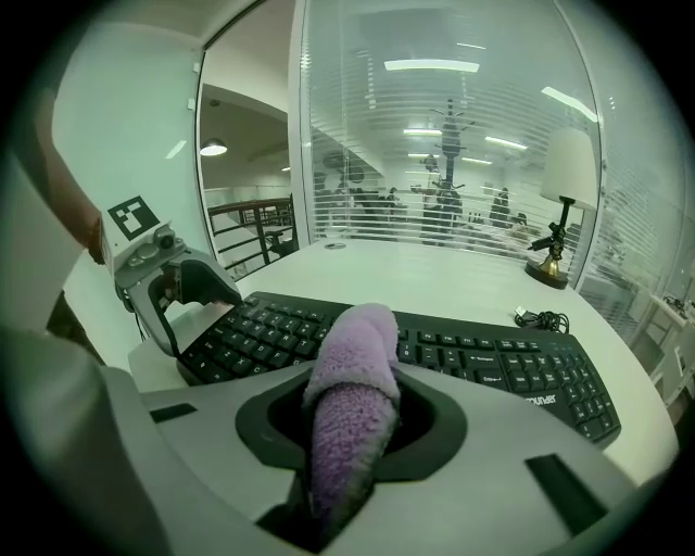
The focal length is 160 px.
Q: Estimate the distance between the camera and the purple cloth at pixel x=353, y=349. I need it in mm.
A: 75
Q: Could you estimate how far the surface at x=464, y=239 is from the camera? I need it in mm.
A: 444
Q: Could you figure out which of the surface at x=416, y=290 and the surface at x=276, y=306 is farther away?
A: surface at x=416, y=290
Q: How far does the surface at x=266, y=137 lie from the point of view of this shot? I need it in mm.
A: 2461
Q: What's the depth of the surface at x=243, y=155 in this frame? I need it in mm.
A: 2446
